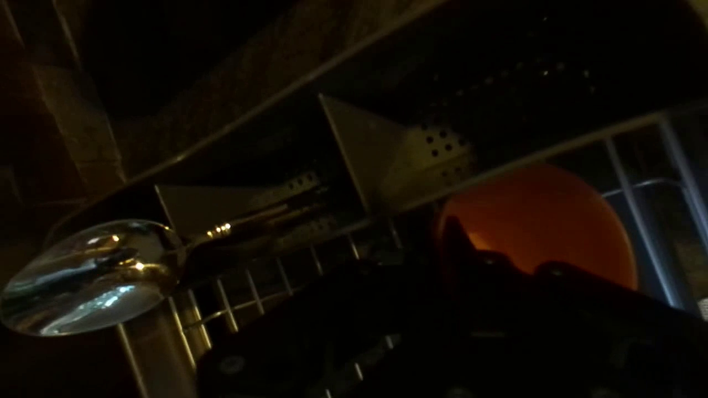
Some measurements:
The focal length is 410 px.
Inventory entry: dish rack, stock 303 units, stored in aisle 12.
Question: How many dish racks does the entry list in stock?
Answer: 303 units

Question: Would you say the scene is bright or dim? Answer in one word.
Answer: Dim

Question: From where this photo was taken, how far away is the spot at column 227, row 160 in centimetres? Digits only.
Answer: 17.8

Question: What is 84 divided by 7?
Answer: It's 12.

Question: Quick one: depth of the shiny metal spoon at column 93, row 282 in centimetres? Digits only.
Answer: 15.7

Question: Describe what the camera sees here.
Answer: The view is dim and tilted, showing a wire rack with a dark, divided holder attached along it. A shiny metal spoon sticks out of the holder on the left, and a round orange object sits in the rack on the right. A dark shape, likely the gripper, covers much of the bottom of the view.

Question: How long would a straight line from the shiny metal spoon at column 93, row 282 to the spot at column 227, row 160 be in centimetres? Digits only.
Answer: 6.9

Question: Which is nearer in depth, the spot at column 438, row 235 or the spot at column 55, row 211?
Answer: spot at column 438, row 235

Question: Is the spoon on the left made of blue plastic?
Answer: No, it's shiny metal.

